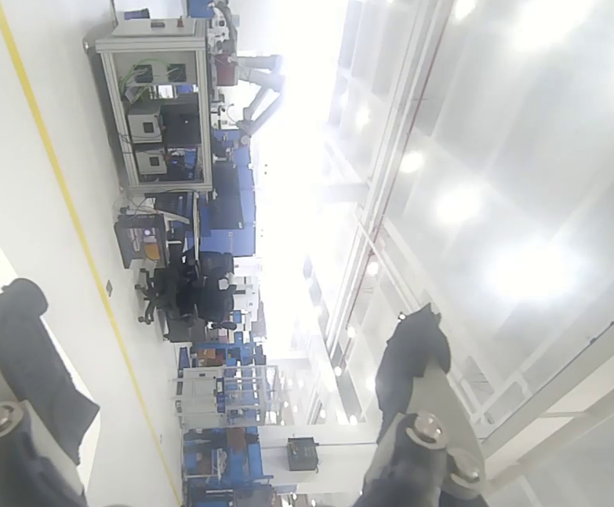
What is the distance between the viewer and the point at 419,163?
6.92 meters

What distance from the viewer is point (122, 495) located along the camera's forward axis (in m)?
2.50

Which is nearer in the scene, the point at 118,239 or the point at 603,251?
the point at 118,239

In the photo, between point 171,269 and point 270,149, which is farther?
point 270,149

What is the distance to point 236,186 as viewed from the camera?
11.788 ft

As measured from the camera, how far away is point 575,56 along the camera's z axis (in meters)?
4.75

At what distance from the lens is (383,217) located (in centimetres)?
778.7

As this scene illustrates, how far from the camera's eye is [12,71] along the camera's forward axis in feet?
5.07

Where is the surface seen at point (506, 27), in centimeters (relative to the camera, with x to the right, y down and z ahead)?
(229.8, -268.8, 548.2)

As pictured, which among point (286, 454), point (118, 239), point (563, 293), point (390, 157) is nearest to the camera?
point (118, 239)

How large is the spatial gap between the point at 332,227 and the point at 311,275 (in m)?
1.15

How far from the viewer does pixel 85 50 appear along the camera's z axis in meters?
2.40

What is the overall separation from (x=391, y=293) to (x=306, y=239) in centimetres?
210.6

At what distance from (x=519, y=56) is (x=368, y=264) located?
12.912ft

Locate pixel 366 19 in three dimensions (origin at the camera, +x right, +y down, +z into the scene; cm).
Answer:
(88.2, -405.2, 734.4)

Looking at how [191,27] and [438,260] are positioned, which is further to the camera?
[438,260]

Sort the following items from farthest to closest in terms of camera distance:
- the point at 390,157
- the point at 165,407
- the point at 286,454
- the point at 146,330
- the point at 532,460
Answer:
the point at 390,157, the point at 286,454, the point at 532,460, the point at 165,407, the point at 146,330

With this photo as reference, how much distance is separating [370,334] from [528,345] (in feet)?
10.14

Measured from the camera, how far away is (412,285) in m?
7.13

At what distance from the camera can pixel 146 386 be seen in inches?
138.17

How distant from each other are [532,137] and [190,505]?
7.09 m

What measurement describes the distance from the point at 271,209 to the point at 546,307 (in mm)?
4682

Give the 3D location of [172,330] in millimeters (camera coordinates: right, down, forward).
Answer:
(-1842, 1043, 4378)
